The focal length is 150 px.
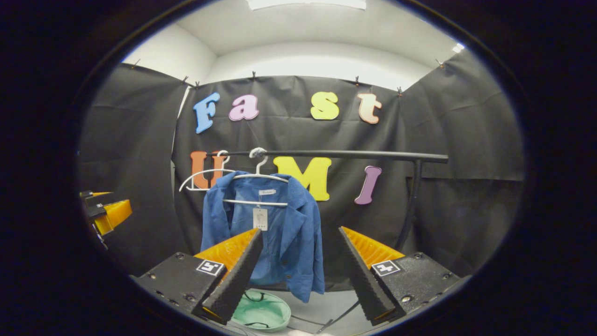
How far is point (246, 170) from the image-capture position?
914mm

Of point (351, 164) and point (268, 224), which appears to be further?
point (351, 164)

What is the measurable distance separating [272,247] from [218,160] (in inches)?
28.29

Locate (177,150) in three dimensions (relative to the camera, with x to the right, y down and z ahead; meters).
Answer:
(-0.896, -0.153, 0.837)

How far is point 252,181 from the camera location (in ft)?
1.559

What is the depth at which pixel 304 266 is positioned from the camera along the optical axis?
1.340 ft

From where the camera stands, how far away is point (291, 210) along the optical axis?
433 mm

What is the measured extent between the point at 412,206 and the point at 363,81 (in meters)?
1.239

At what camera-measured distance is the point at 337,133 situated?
3.149ft

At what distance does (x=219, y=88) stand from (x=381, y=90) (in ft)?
4.277

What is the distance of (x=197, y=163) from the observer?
880 mm

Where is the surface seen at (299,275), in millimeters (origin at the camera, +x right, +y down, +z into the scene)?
(2, 431, 405)

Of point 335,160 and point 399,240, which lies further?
point 335,160

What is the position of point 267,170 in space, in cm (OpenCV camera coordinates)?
(-19.4, 1.9, 91.2)

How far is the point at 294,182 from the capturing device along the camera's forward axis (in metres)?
0.453

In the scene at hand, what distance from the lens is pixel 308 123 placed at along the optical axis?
37.37 inches

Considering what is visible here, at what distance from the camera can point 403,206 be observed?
0.853 meters

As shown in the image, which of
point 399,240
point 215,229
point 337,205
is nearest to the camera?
point 399,240

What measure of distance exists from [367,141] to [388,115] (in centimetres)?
32.4

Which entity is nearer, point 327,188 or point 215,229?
point 215,229

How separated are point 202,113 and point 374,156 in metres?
1.160

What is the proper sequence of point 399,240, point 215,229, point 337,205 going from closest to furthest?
point 399,240, point 215,229, point 337,205

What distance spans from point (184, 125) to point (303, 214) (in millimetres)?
1125
